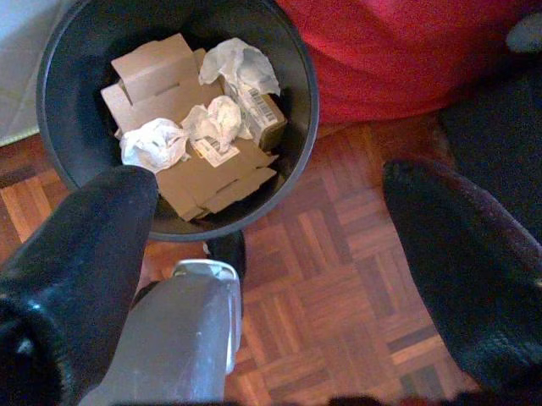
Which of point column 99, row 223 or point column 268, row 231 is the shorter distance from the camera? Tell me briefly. Point column 99, row 223 is the nearer one.
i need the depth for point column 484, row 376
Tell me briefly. I'd estimate 6.2cm.
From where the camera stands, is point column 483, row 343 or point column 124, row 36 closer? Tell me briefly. I'd say point column 483, row 343.
